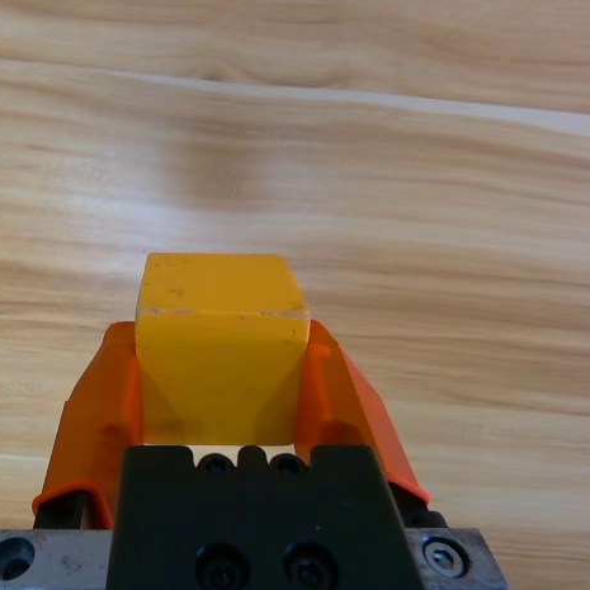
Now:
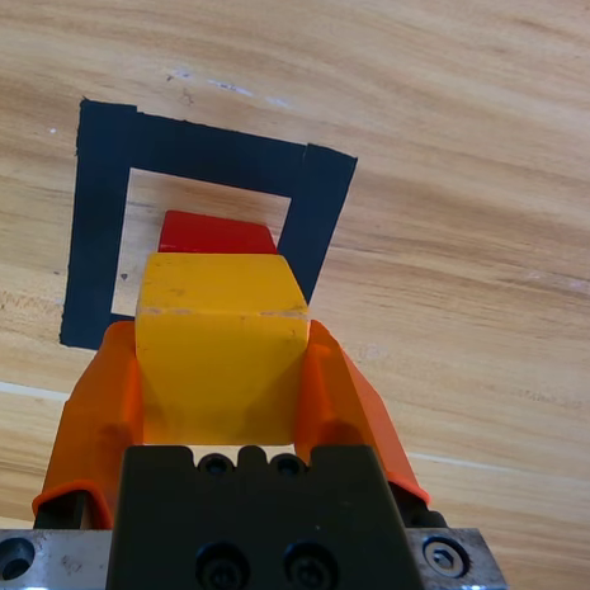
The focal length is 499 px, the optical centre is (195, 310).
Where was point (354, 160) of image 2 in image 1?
out of view
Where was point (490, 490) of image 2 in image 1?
hidden
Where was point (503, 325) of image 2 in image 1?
hidden
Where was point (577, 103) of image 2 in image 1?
[100, 195]
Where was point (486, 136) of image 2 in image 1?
[45, 224]
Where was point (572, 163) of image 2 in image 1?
[118, 235]
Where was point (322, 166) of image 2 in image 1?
out of view
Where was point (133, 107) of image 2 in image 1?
out of view
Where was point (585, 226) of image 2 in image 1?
hidden
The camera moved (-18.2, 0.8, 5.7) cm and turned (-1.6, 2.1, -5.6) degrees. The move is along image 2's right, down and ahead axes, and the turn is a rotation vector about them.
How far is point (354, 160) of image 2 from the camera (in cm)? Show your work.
In image 1: out of view, so can't triangulate
Estimated depth ≈ 18.4 cm
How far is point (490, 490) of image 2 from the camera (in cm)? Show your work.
In image 1: hidden, so can't triangulate
Estimated depth ≈ 25.6 cm
